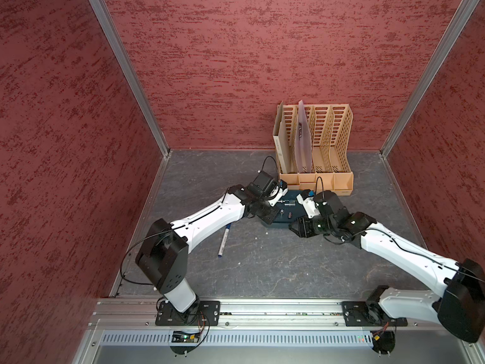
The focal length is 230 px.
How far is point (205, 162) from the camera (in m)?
1.181
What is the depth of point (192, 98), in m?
1.030
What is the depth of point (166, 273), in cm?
43.8
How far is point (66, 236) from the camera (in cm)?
64.9
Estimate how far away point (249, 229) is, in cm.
95.6
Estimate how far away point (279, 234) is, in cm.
93.4
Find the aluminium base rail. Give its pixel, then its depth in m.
(233, 313), 0.764 m
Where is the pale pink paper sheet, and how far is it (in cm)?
(302, 139), 117.1 cm
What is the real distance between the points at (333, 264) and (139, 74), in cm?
107.8
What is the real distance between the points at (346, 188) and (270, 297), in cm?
57.3
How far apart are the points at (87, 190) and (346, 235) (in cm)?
78.2
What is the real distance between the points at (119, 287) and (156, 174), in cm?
54.3
